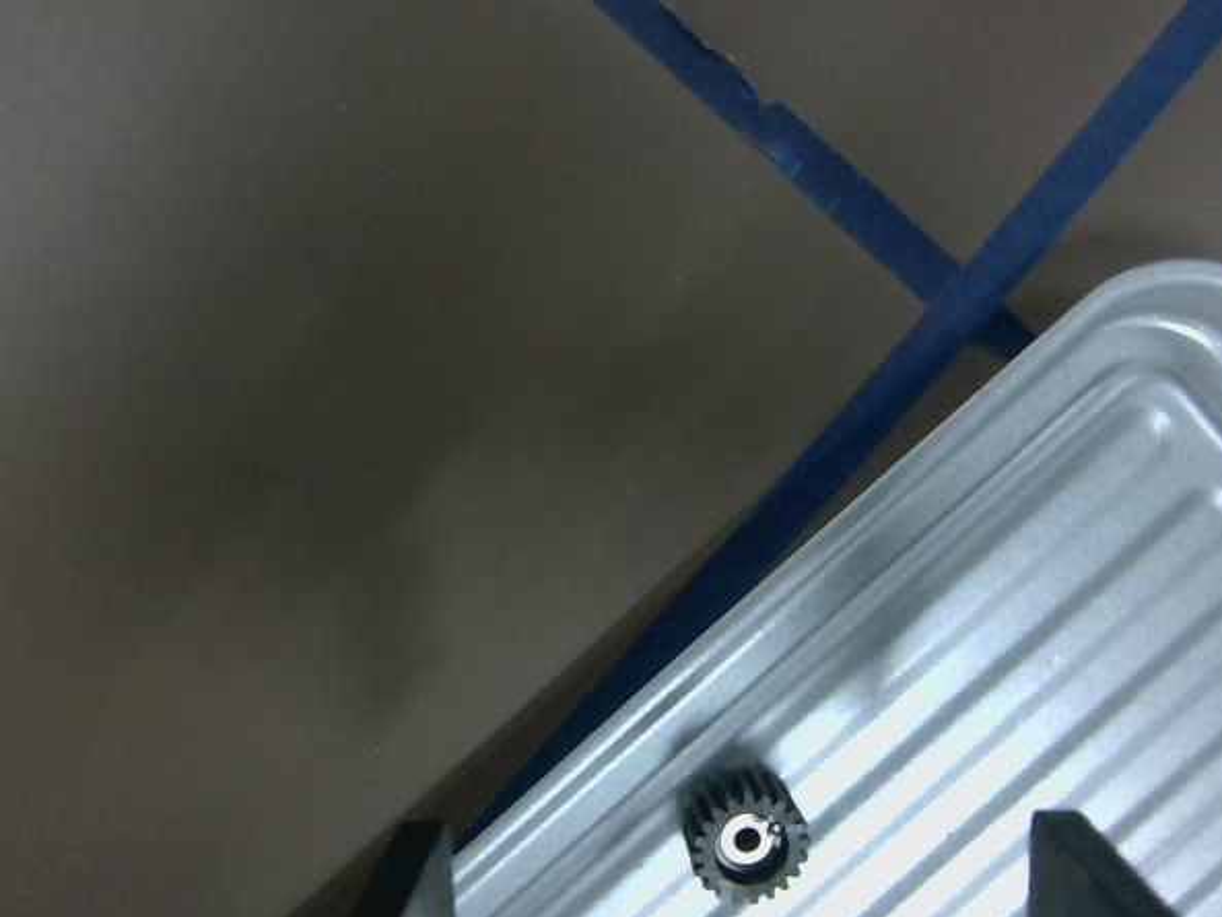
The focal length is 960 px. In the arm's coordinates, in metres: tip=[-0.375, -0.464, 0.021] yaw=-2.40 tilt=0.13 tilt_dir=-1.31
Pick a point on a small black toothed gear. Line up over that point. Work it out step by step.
Small black toothed gear: pixel (744, 829)
Where the gripper would land: (726, 819)
Gap right in the picture ≈ 0.003 m
Gap up in the picture ≈ -0.003 m
Picture right, in the arm's axes = (cos(yaw), sin(yaw)) = (cos(-2.40), sin(-2.40)) = (-0.737, -0.675)
Picture up, in the arm's axes = (-sin(yaw), cos(yaw)) = (0.675, -0.737)
Move = gap right · picture right + gap up · picture up = 0.003 · (-0.737, -0.675) + (-0.003) · (0.675, -0.737) = (-0.004, 0.000) m
Target = tip + move = (-0.375, -0.464) + (-0.004, 0.000) = (-0.379, -0.464) m
Distance to move = √((-0.004)² + 0.000²) = 0.004 m
Lined up before the move (within 0.02 m)? 0.004 < 0.02, so yes
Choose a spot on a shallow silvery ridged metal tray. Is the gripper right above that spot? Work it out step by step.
Shallow silvery ridged metal tray: pixel (1060, 613)
Where the gripper would land: (726, 819)
Gap right in the picture ≈ 0.066 m
Gap up in the picture ≈ 0.034 m
Picture right, in the arm's axes = (cos(yaw), sin(yaw)) = (cos(-2.40), sin(-2.40)) = (-0.737, -0.675)
Picture up, in the arm's axes = (-sin(yaw), cos(yaw)) = (0.675, -0.737)
Move = gap right · picture right + gap up · picture up = 0.066 · (-0.737, -0.675) + 0.034 · (0.675, -0.737) = (-0.026, -0.070) m
Target = tip + move = (-0.375, -0.464) + (-0.026, -0.070) = (-0.401, -0.534) m
Distance to move = √((-0.026)² + (-0.070)²) = 0.075 m
Lined up (within 0.02 m)? 0.075 ≥ 0.02, so no
